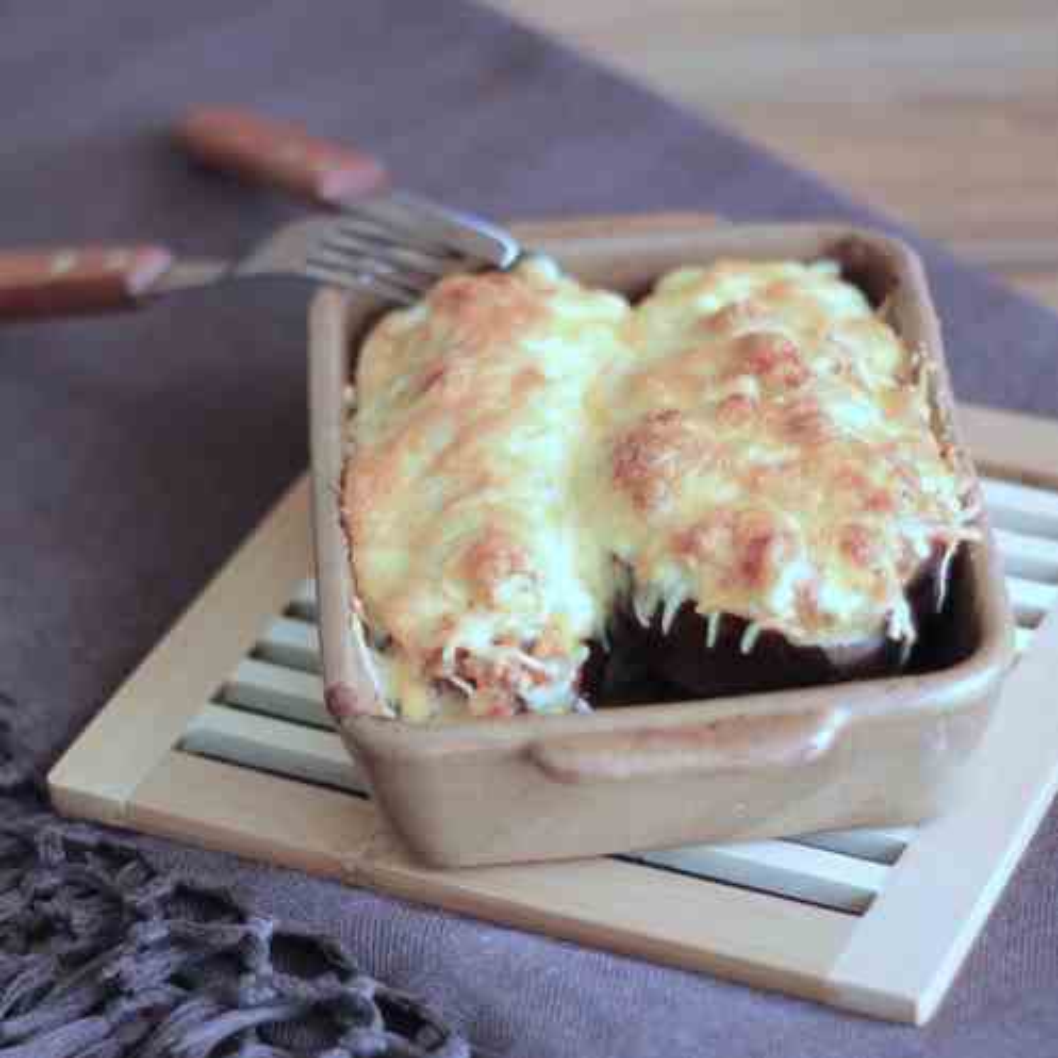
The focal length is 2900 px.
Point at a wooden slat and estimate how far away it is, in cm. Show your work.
Pixel: (501, 888)
Edge pixels: (137, 792), (833, 959)
Span in pixels = √((833 - 137)² + (959 - 792)²) = 716 px
Real span ≈ 14.1 cm
Depth = focal length × real span / span in pixels = 2900 × 14.1 / 716 = 57.1 cm
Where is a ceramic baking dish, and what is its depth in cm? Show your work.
Pixel: (669, 741)
Edge pixels: (331, 703), (1001, 601)
Span in pixels = √((1001 - 331)² + (703 - 601)²) = 678 px
Real span ≈ 12.9 cm
Depth = focal length × real span / span in pixels = 2900 × 12.9 / 678 = 55.2 cm
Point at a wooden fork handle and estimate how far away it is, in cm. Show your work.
Pixel: (279, 156)
Edge pixels: (177, 126), (382, 186)
Span in pixels = √((382 - 177)² + (186 - 126)²) = 214 px
Real span ≈ 5.9 cm
Depth = focal length × real span / span in pixels = 2900 × 5.9 / 214 = 80.0 cm
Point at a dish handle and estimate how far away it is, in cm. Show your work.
Pixel: (690, 748)
Edge pixels: (533, 761), (839, 731)
Span in pixels = √((839 - 533)² + (761 - 731)²) = 307 px
Real span ≈ 5.7 cm
Depth = focal length × real span / span in pixels = 2900 × 5.7 / 307 = 53.8 cm
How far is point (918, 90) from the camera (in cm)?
98.2
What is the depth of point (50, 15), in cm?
89.5
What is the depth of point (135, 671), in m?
0.65
